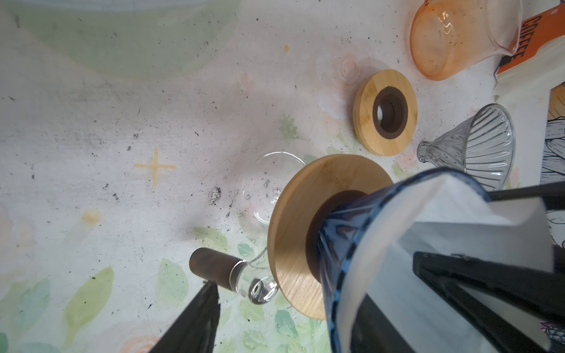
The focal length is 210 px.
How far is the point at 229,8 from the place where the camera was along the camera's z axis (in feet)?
0.686

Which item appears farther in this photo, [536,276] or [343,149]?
[343,149]

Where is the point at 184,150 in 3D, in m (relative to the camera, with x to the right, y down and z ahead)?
(-0.095, -0.024, 0.207)

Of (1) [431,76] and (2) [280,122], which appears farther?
(1) [431,76]

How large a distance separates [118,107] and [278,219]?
172mm

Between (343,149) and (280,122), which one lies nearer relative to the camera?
(280,122)

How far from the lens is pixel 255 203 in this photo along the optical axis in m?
0.241

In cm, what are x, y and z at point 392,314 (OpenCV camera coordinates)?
(5.8, 6.8, 11.5)

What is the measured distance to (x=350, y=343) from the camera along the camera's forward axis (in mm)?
70

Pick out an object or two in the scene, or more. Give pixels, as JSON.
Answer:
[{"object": "loose wooden ring", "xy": [364, 116]}, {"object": "blue dripper", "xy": [337, 251]}]

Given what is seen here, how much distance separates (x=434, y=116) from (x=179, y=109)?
37.0 cm

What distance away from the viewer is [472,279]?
9.4cm

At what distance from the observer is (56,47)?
16.5 cm

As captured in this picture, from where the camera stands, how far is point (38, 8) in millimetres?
158

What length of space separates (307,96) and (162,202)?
0.613 feet

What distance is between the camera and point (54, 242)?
0.178m

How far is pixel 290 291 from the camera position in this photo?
5.00 inches

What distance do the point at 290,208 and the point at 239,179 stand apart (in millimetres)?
123
